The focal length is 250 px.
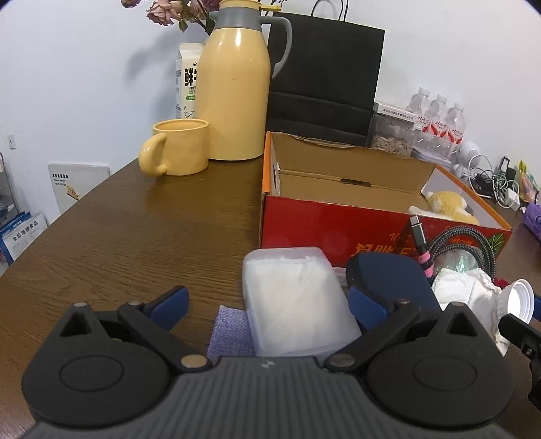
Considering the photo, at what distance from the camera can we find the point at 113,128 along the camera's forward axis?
700 mm

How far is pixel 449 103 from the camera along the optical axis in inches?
20.65

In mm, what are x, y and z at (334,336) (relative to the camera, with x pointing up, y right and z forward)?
(-63, 37, 131)

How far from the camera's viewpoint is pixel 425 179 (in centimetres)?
41.7

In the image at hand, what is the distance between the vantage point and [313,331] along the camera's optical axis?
13.4 centimetres

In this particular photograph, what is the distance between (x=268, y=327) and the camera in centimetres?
13.4

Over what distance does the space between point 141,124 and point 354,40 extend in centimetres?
65.8

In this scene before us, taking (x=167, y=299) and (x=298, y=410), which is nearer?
(x=298, y=410)

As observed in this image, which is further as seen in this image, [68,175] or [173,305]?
[68,175]

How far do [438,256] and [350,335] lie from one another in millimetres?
132

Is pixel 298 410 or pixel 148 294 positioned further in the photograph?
pixel 148 294

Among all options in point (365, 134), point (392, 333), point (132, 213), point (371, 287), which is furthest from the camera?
point (365, 134)

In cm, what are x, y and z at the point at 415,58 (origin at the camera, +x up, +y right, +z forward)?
(45.1, 39.6, 48.4)

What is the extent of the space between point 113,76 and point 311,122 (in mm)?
654

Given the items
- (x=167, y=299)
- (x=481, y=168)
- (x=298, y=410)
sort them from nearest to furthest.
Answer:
1. (x=298, y=410)
2. (x=167, y=299)
3. (x=481, y=168)

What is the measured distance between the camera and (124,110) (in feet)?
2.17

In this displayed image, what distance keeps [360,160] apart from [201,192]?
0.881ft

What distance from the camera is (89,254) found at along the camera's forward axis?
21.4cm

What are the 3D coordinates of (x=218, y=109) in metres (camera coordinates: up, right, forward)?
(0.199, -0.086, 0.396)

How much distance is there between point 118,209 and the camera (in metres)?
0.29

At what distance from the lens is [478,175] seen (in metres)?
0.58

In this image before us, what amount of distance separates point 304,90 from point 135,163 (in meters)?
0.39

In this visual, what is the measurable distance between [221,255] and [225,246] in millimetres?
14
